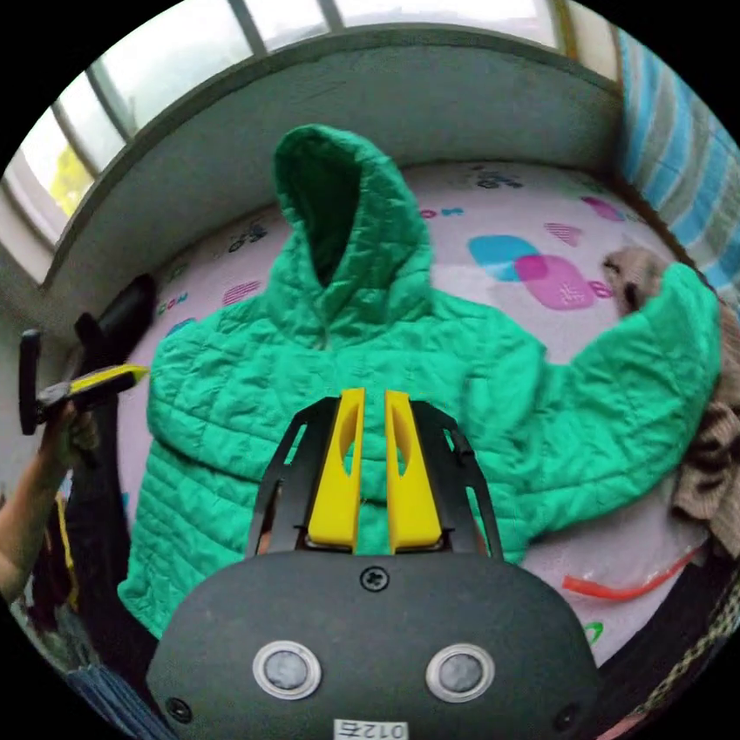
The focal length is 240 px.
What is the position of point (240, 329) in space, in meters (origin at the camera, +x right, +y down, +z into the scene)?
(-0.170, -0.054, 0.295)

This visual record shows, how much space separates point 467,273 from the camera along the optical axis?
0.941 ft

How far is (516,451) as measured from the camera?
147 millimetres

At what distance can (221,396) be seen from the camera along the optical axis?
25.5 cm

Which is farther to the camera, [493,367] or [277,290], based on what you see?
[277,290]

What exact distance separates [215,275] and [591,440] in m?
0.642

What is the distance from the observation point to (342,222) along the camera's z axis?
0.319 m

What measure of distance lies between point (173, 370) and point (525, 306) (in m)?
0.459

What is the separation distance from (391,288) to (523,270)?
0.189 meters

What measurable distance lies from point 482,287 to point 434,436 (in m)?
0.252

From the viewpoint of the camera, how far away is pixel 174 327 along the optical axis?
407 millimetres

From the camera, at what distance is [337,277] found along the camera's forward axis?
0.232 m

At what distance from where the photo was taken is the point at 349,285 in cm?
23.4

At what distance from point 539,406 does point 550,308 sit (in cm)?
14.1

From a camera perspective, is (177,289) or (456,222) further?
(177,289)

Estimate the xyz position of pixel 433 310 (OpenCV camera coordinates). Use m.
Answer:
(0.062, -0.058, 0.232)

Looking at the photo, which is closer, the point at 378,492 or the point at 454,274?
the point at 378,492

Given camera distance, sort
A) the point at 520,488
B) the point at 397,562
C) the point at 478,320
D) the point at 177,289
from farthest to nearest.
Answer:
1. the point at 177,289
2. the point at 478,320
3. the point at 520,488
4. the point at 397,562

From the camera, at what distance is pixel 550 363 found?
20.5 centimetres

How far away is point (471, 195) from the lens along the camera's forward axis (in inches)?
14.92

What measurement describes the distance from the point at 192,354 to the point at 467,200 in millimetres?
521

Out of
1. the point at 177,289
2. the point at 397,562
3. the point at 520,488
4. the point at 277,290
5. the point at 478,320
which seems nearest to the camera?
the point at 397,562

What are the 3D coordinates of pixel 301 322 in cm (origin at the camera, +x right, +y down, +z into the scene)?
(-7.8, -5.4, 26.9)
